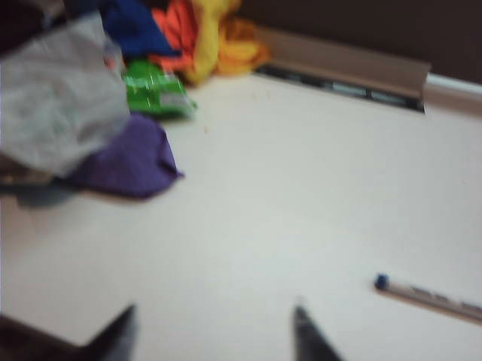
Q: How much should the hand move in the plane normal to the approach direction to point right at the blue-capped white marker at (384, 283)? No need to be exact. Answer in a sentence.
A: The alignment correction needed for the blue-capped white marker at (384, 283) in the gripper's frame is 15 cm right and 19 cm down.
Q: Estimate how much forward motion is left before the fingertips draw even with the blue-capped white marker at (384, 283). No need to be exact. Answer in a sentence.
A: The blue-capped white marker at (384, 283) lies ahead of the gripper tips, along the gripper axis, by 20 cm.
